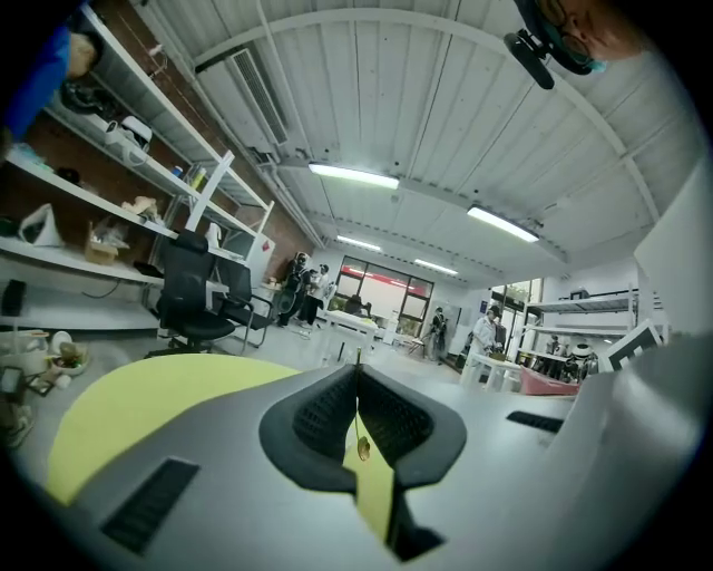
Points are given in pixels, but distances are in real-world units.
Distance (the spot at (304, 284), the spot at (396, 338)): 3.2 metres.
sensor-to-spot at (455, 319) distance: 4.7 metres.
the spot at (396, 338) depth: 5.0 metres.
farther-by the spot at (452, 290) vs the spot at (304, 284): 1.3 metres.
